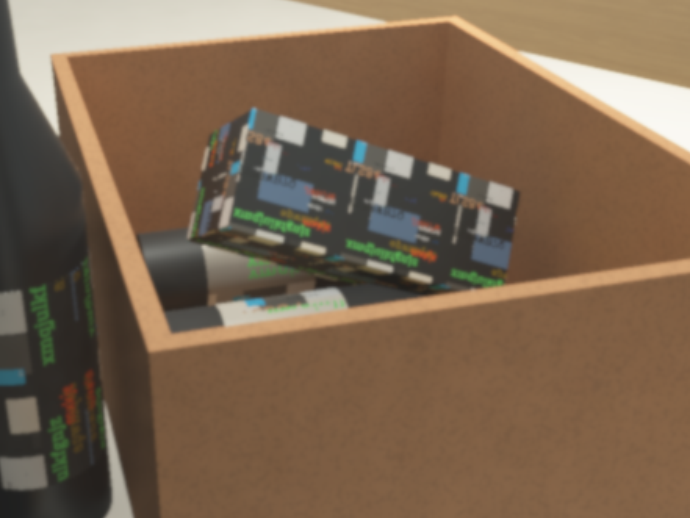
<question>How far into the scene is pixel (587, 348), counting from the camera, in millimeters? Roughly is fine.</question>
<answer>448mm</answer>
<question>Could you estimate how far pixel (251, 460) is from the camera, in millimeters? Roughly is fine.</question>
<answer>418mm</answer>
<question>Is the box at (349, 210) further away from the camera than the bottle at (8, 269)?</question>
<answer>yes</answer>
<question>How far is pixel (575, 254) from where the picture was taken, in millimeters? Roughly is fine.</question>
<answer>668mm</answer>
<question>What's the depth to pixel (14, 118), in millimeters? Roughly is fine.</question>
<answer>443mm</answer>
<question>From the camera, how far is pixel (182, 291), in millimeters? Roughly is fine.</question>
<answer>701mm</answer>
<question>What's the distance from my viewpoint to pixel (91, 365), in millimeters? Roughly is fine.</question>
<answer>507mm</answer>
